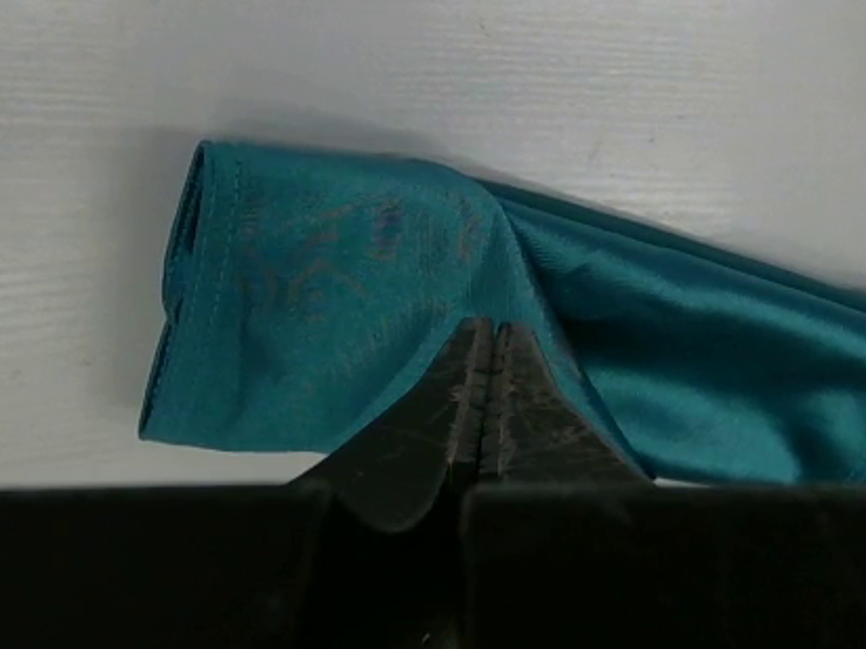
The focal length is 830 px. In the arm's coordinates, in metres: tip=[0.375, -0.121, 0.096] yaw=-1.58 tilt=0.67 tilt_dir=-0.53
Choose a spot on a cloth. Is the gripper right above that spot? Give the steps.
Cloth: at (320, 269)
Spot straight below the gripper: (420, 243)
Offset right in the image ≈ -0.024 m
Offset up in the image ≈ -0.003 m
Image right, in the arm's axes = (cos(yaw), sin(yaw)) = (cos(-1.58), sin(-1.58)) = (-0.009, -1.000)
Image up, in the arm's axes = (-sin(yaw), cos(yaw)) = (1.000, -0.009)
Move = offset right * image right + offset up * image up = -0.024 * (-0.009, -1.000) + (-0.003) * (1.000, -0.009) = (-0.003, 0.024) m
Target = tip + move = (0.375, -0.121) + (-0.003, 0.024) = (0.372, -0.097) m
Distance to move = sqrt((-0.003)^2 + 0.024^2) = 0.024 m
Lined up (within 0.02 m)? 0.024 >= 0.02, so no
